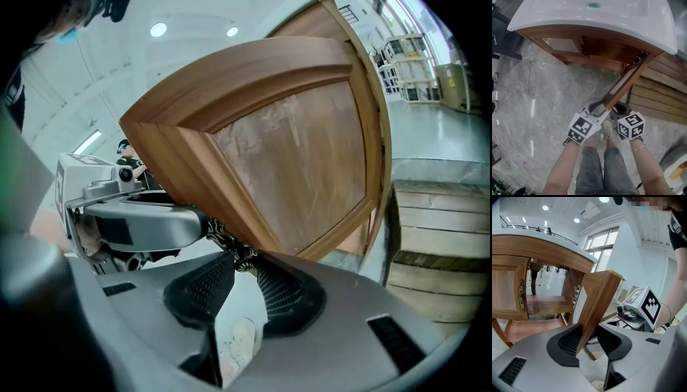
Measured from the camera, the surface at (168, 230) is 6.9 cm away.
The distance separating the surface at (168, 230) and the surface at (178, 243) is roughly 1.1 cm.
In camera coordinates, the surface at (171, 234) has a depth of 7.0 cm.
